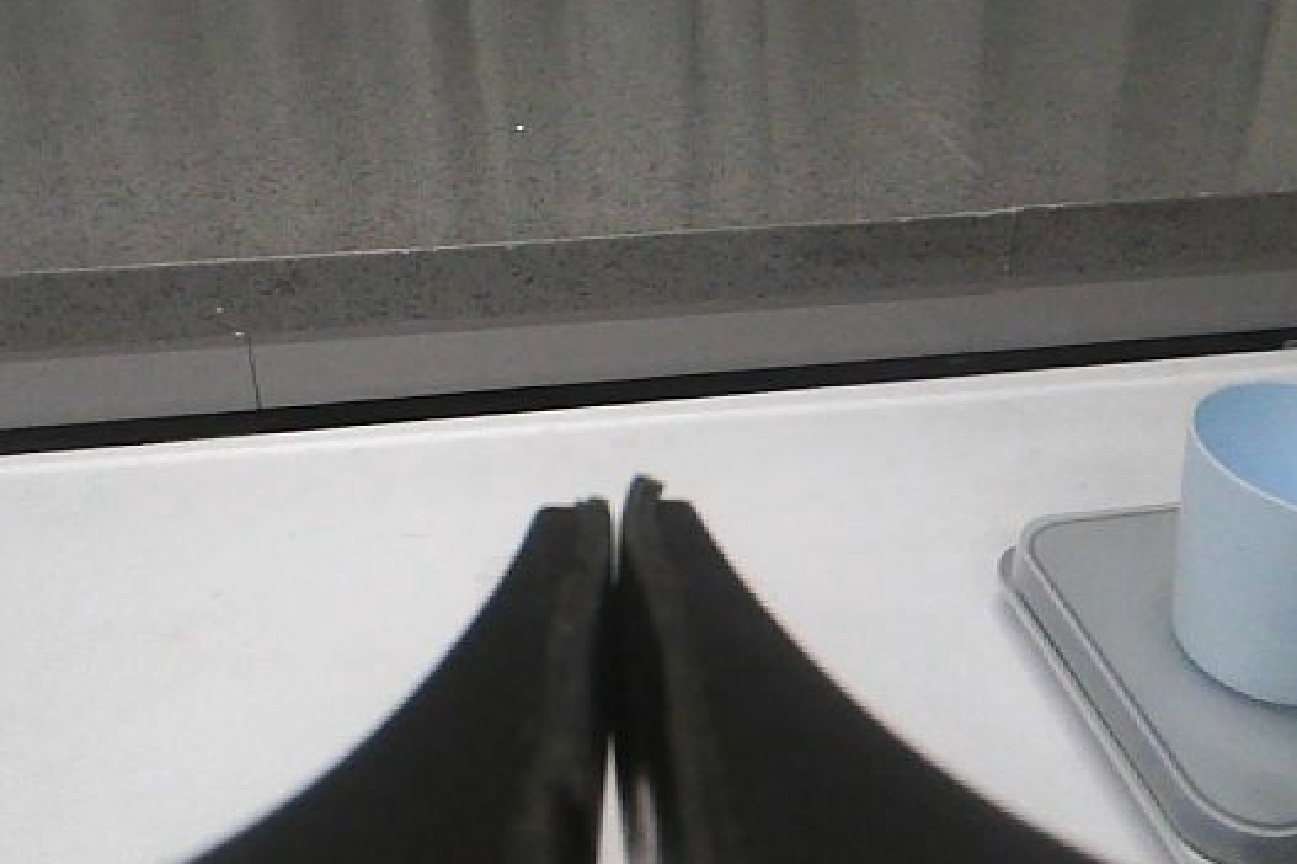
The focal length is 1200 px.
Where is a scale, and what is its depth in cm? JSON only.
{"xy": [1268, 801], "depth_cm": 35.5}
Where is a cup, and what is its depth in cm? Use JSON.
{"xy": [1285, 560], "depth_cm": 35.2}
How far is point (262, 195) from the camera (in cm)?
61.9
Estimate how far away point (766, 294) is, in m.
0.594
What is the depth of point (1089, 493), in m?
0.545
